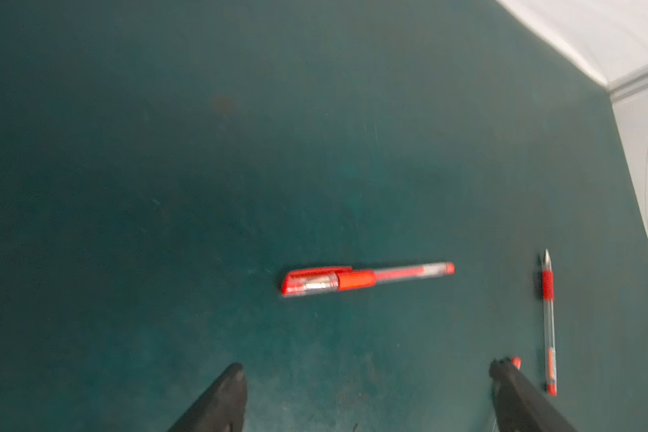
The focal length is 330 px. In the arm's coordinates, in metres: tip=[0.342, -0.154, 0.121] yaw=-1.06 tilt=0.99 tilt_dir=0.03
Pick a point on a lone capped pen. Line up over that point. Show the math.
Lone capped pen: at (361, 279)
Spot straight below the gripper: (252, 359)
Offset right in the picture ≈ 0.066 m
Offset up in the picture ≈ 0.044 m
Picture right, in the arm's axes = (cos(yaw), sin(yaw)) = (cos(-1.06), sin(-1.06)) = (0.489, -0.872)
Picture up, in the arm's axes = (-sin(yaw), cos(yaw)) = (0.872, 0.489)
Move = offset right * picture right + offset up * picture up = 0.066 * (0.489, -0.872) + 0.044 * (0.872, 0.489) = (0.071, -0.036) m
Target = tip + move = (0.342, -0.154) + (0.071, -0.036) = (0.413, -0.190) m
Length of the move = sqrt(0.071^2 + (-0.036)^2) = 0.080 m
Already lined up (within 0.02 m)? 0.080 >= 0.02, so no
